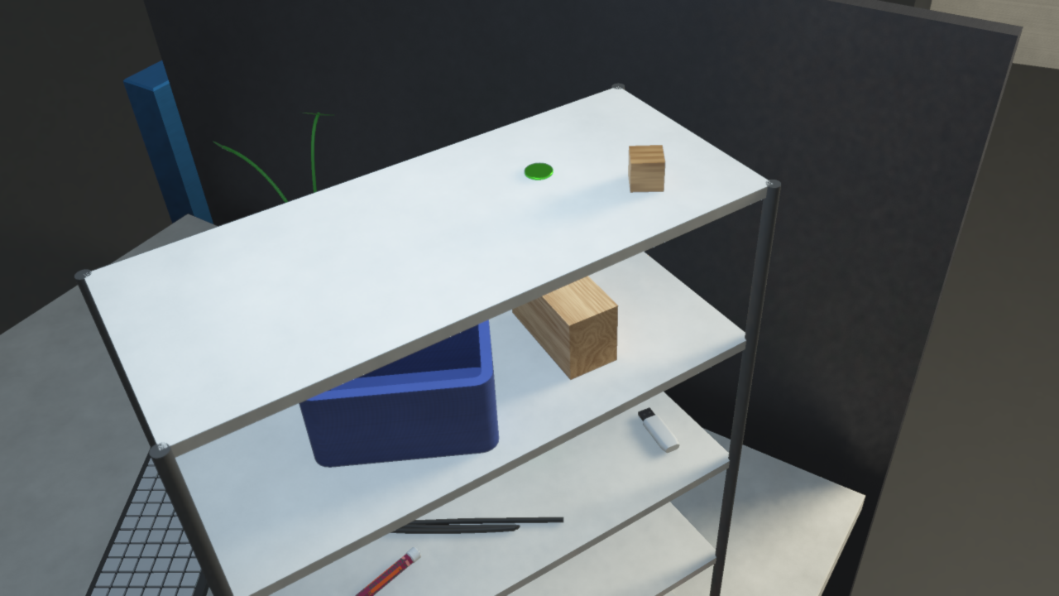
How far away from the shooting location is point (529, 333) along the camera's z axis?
72.4cm

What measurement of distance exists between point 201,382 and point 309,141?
953 millimetres

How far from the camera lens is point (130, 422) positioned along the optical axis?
1249 mm

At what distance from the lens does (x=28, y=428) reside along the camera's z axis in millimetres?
1249

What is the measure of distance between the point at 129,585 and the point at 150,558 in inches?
1.52

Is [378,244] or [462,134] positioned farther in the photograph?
[462,134]

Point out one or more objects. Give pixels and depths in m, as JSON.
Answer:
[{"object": "block", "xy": [646, 168], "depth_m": 0.609}, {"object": "coin", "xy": [539, 171], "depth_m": 0.642}]

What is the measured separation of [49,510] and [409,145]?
637 mm

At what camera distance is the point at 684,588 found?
1.023 m

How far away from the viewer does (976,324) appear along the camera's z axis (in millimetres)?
2311

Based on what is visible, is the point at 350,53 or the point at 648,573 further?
the point at 350,53

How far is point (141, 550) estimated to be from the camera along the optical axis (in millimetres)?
1073

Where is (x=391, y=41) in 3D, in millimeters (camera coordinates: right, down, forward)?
(-173, -321, 1189)

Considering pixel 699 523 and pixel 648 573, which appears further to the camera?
pixel 699 523

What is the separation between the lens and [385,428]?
61.1 centimetres

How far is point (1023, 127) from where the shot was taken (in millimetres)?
3002

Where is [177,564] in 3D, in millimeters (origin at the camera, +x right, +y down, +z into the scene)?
(-391, 296, 1055)

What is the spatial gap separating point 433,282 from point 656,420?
33.2 cm
